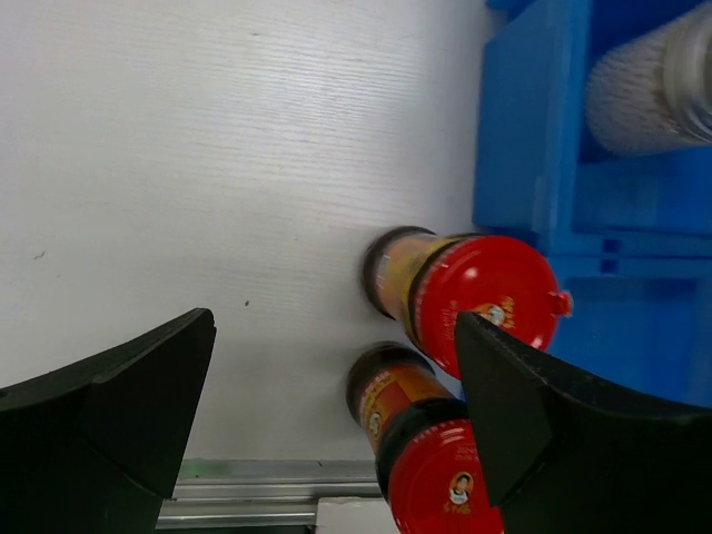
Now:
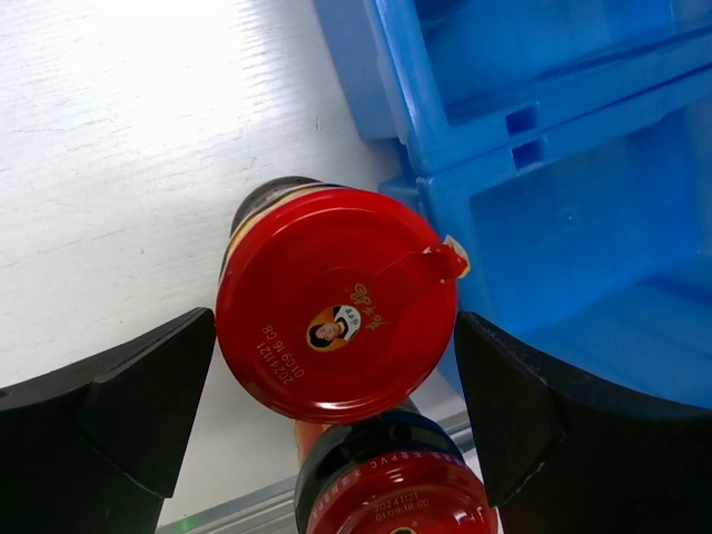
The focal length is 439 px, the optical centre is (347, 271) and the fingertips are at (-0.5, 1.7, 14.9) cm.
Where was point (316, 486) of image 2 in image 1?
[399, 441]
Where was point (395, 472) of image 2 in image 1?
[458, 432]
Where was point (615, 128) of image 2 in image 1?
[662, 272]
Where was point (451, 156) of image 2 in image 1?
[565, 249]
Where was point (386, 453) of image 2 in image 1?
[452, 419]
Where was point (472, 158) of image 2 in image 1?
[577, 255]
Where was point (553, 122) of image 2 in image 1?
[628, 254]
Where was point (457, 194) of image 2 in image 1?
[562, 273]
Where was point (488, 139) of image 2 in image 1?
[590, 248]
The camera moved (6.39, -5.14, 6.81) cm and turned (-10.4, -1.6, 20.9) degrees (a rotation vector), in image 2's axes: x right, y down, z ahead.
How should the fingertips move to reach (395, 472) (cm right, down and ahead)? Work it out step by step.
Same point in image 1: (458, 432)
Lens distortion: small
Corrected for the turn = (458, 432) rotated by (10.4, 1.6, -20.9) degrees = (501, 299)
Shift in y = 299 - 472 = -173 px
Pixels from centre = 299 - 271 = 28 px
Depth = (focal length × move down - pixels from centre × move ahead) / shift = (439 × (-5.14) - 28 × 6.81) / (-173) = (-2256.46 - 190.68) / (-173) = -2447.14 / (-173) = 14.1 cm
Right of the camera = (x - centre x) × depth / focal length = (395 - 347) × 14.1 / 439 = 1.5 cm
Down from the camera = (y - centre y) × depth / focal length = (472 - 271) × 14.1 / 439 = 6.5 cm
Offset = (right, down, depth) - fingertips = (1.5, 6.5, 14.1) - (-0.5, 1.7, 14.9) = (2.0, 4.8, -0.8) cm
Is that point where the fingertips would close? no
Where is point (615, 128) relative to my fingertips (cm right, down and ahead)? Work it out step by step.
Same point in image 1: (662, 272)
Lens distortion: small
Corrected for the turn = (662, 272) rotated by (10.4, 1.6, -20.9) degrees = (658, 69)
Shift in y = 69 - 128 = -59 px
Pixels from centre = 69 - 271 = -202 px
Depth = (focal length × move down - pixels from centre × move ahead) / shift = (439 × (-5.14) - (-202) × 6.81) / (-59) = (-2256.46 - (-1375.62)) / (-59) = -880.84 / (-59) = 14.9 cm
Right of the camera = (x - centre x) × depth / focal length = (615 - 347) × 14.9 / 439 = 9.1 cm
Down from the camera = (y - centre y) × depth / focal length = (128 - 271) × 14.9 / 439 = -4.9 cm
Offset = (right, down, depth) - fingertips = (9.1, -4.9, 14.9) - (-0.5, 1.7, 14.9) = (9.6, -6.6, 0.0) cm
Is that point where the fingertips would close? no
